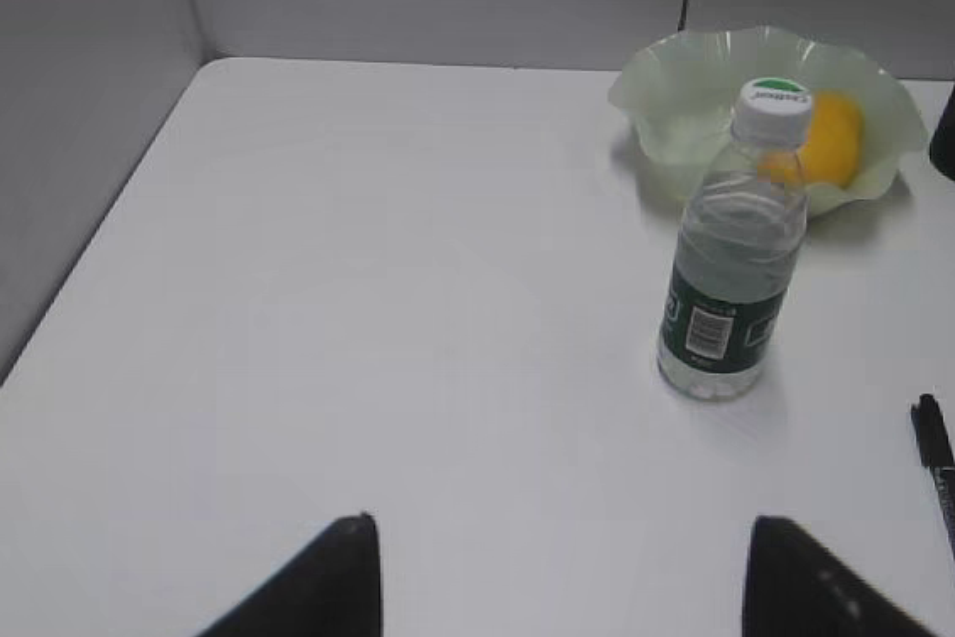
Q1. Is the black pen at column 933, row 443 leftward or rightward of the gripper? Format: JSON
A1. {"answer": "right"}

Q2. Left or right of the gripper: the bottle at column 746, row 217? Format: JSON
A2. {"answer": "right"}

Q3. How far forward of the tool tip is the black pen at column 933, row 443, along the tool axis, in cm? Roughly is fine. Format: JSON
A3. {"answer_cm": 29}

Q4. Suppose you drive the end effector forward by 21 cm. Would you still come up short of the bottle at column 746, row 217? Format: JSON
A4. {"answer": true}

